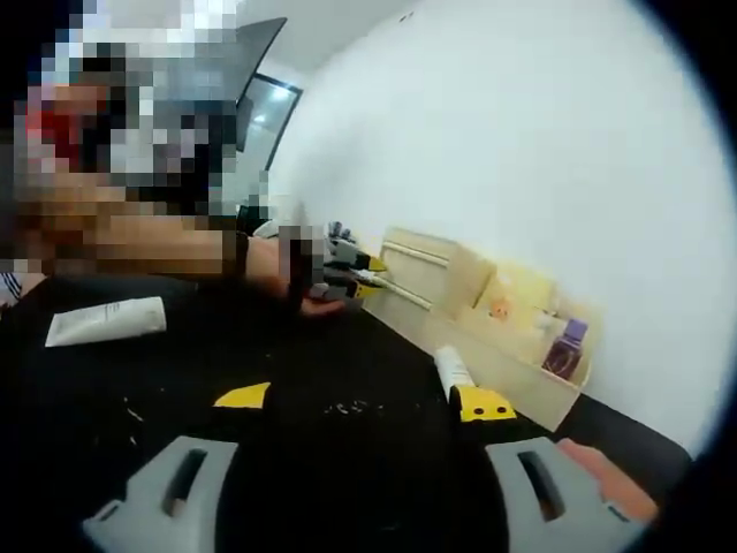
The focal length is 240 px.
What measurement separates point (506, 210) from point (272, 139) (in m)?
2.59

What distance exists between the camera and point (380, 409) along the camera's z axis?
159 millimetres

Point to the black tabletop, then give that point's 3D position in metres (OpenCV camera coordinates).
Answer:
(311,380), at (-0.042, 0.081, 0.171)

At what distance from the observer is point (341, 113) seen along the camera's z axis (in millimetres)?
1130

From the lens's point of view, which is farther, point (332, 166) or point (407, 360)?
point (332, 166)

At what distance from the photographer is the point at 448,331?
0.910ft

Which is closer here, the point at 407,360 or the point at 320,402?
the point at 320,402

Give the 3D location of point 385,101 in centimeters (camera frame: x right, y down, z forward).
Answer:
(7.9, -72.0, 82.5)

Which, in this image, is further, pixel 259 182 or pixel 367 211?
pixel 259 182

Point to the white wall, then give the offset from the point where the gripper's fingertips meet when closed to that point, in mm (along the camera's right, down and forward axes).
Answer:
[518,138], offset (331, -361, 276)

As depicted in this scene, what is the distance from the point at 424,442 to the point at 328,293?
0.22m

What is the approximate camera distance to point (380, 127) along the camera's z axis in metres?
0.82

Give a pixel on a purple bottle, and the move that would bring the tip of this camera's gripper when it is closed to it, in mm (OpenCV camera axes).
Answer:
(562, 348), offset (198, 23, 60)

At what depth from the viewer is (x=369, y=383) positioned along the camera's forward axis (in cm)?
19.2

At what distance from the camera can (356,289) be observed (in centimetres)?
34.8

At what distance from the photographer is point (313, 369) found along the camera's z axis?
0.19 metres

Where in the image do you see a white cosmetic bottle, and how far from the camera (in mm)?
(449,371), 217 mm

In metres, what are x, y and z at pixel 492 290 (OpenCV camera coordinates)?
(0.204, 0.026, 0.355)

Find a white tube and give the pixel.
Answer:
(106, 322)

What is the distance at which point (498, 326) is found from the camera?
29.1 cm

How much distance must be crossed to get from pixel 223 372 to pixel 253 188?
2.60 meters

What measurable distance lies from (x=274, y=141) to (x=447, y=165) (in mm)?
2374
